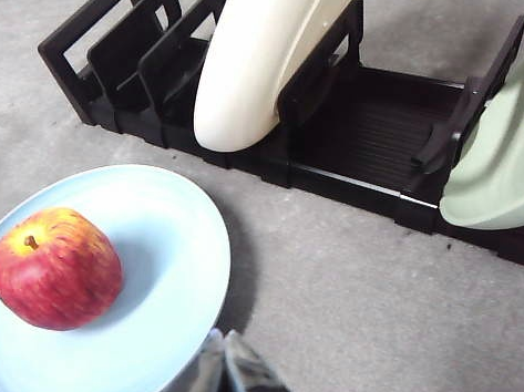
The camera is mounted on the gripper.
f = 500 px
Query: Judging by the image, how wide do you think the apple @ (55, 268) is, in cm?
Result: The real width of the apple @ (55, 268) is roughly 6.9 cm.
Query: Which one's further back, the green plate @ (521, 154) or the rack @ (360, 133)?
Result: Comparing the rack @ (360, 133) and the green plate @ (521, 154), the more distant object is the rack.
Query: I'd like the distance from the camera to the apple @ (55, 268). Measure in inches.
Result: The apple @ (55, 268) appears at a camera distance of 11.0 in.
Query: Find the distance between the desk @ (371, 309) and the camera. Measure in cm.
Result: The desk @ (371, 309) has a depth from the camera of 28.7 cm.
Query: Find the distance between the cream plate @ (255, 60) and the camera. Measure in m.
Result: The cream plate @ (255, 60) appears at a camera distance of 0.238 m.
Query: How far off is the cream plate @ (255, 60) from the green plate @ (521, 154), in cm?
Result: A string stretched from the green plate @ (521, 154) to the cream plate @ (255, 60) would measure 16.1 cm.
